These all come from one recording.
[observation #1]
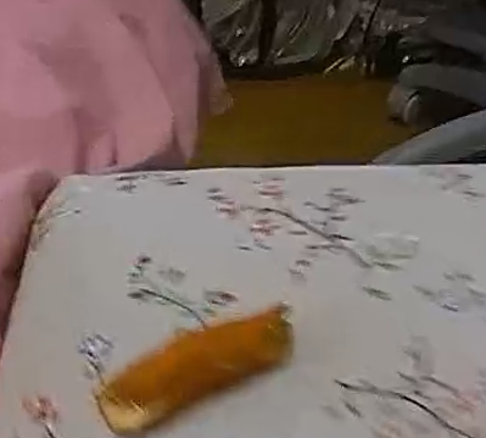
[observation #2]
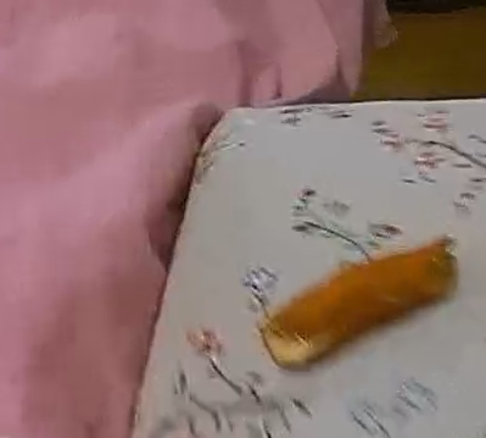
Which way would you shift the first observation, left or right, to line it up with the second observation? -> right
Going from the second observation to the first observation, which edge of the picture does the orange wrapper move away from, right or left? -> right
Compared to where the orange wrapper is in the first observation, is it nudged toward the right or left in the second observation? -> right
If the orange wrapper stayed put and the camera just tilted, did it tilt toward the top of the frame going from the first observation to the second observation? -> no
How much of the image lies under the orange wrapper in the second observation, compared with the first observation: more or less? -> more
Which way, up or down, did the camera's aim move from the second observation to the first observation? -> up
